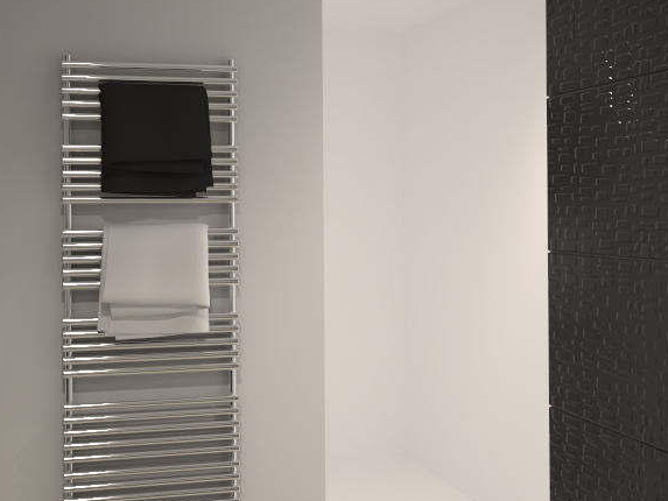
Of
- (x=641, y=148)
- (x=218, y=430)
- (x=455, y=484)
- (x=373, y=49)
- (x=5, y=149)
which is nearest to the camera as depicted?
(x=641, y=148)

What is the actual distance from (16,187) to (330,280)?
3476mm

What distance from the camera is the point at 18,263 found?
9.03ft

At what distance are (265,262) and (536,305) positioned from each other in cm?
196

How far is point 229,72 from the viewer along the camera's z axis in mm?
2859

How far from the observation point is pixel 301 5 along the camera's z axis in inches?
115

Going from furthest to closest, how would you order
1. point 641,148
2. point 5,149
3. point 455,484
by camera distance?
point 455,484
point 5,149
point 641,148

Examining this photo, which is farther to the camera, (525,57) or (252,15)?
(525,57)

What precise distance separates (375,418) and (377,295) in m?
0.74

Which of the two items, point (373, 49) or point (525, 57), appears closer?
point (525, 57)

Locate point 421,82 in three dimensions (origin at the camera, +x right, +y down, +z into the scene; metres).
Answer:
(0.50, -0.96, 5.87)

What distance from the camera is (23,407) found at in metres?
2.77

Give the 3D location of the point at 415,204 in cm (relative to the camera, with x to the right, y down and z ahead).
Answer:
(47, -27, 600)

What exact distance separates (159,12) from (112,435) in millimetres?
1167

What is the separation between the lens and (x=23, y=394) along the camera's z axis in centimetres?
277

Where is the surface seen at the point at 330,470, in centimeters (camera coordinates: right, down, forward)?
(-2, 124, 593)

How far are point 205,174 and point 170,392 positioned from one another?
2.01ft

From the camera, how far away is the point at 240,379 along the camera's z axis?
293 centimetres

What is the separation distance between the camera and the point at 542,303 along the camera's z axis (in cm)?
449

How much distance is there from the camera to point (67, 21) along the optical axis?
2759mm

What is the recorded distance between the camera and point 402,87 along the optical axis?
20.3 feet

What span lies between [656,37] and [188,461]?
1864mm

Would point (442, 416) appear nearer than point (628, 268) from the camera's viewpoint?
No
